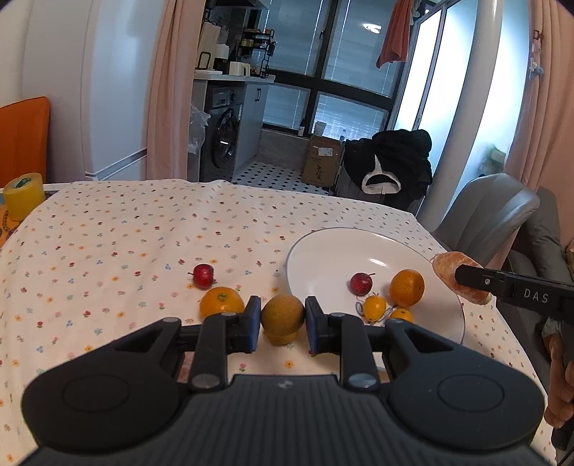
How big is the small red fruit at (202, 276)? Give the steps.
True size ~ 2.6 cm
Opposite edges: (201, 263), (203, 290)
Size in the image = sqrt((203 - 201)**2 + (290 - 263)**2) = 27 px
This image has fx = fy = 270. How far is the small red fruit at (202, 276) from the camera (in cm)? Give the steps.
Distance = focal length * true size / size in the image = 270 * 2.6 / 27 = 26.0 cm
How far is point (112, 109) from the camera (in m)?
0.708
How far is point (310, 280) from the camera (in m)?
0.276
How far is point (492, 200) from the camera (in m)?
0.879
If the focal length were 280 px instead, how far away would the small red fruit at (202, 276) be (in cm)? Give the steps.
Distance = focal length * true size / size in the image = 280 * 2.6 / 27 = 27.0 cm
